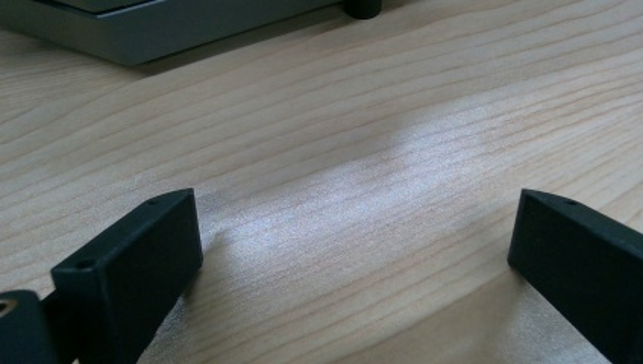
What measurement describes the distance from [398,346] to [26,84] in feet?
0.56

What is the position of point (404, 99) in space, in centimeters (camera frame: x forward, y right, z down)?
(13.0, 3.3, -3.3)

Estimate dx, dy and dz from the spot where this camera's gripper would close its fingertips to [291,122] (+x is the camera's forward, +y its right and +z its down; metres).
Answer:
(0.011, -0.021, -0.030)

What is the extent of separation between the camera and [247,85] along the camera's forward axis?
5.24 inches

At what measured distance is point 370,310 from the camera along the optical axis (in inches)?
3.64

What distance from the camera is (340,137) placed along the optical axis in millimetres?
121

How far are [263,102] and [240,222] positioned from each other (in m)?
0.05

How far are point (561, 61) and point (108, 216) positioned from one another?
0.19 meters

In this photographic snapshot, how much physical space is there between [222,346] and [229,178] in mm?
52

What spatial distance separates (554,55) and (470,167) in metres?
0.07

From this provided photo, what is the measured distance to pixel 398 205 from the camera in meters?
0.11

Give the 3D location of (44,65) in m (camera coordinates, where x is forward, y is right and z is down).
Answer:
(0.138, -0.117, -0.049)

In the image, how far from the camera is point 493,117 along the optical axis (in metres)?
0.13

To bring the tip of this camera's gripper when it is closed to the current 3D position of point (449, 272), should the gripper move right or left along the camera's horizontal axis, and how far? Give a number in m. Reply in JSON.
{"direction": "right", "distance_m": 0.029}

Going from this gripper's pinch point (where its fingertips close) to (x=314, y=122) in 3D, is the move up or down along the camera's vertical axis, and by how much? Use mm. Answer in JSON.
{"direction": "up", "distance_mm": 30}

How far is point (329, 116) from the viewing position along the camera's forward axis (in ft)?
0.41

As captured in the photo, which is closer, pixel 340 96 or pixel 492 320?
pixel 492 320

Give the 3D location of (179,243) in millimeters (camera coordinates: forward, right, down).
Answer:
(76, -33, 14)

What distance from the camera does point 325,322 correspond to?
9.1cm

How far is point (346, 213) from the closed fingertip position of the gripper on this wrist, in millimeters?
7

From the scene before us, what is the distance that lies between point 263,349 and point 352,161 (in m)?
0.07

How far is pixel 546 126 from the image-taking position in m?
0.12

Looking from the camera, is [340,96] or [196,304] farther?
[340,96]

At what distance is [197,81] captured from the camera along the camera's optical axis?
135 millimetres
